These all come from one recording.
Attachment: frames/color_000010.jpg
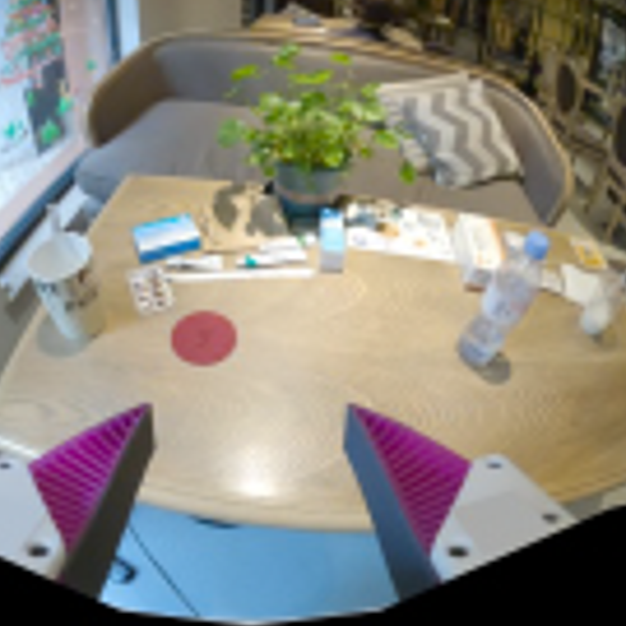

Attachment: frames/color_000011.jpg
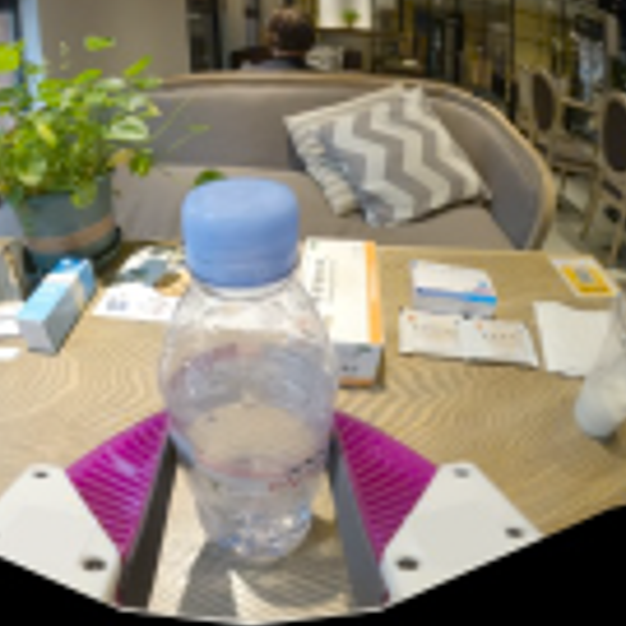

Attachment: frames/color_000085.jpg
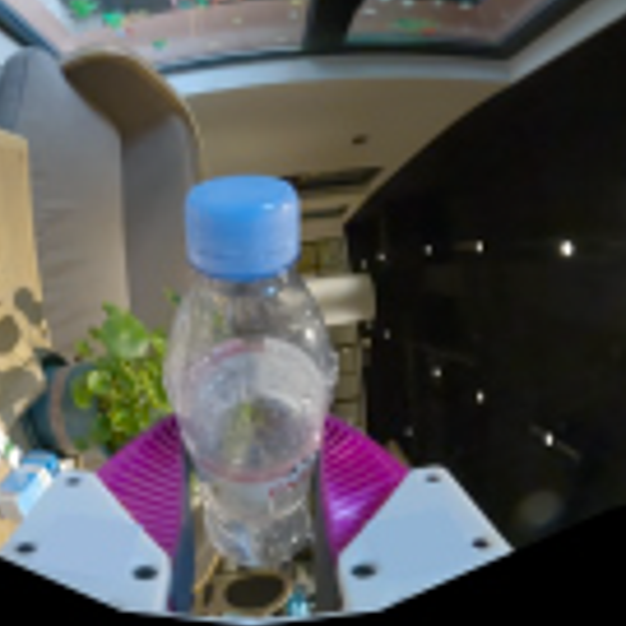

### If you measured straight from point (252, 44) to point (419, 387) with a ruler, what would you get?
184.5 inches

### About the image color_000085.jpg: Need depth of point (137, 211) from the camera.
51.4 inches

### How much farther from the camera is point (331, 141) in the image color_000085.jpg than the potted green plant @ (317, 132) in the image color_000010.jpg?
77.1 inches

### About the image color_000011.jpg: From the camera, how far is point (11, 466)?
9.1 inches

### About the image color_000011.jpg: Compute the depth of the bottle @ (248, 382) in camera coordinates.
4.3 inches

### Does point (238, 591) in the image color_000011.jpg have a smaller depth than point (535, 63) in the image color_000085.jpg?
Yes

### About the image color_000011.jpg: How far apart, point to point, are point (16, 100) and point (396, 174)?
37.0 inches

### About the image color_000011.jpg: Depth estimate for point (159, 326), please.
14.9 inches

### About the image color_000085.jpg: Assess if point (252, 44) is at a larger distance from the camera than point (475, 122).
No

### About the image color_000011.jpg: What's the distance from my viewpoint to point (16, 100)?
12.6 inches

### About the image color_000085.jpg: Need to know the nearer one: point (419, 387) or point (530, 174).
Point (530, 174)

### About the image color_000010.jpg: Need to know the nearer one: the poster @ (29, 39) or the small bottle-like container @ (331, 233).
The small bottle-like container

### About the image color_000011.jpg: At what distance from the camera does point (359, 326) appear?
12.6 inches

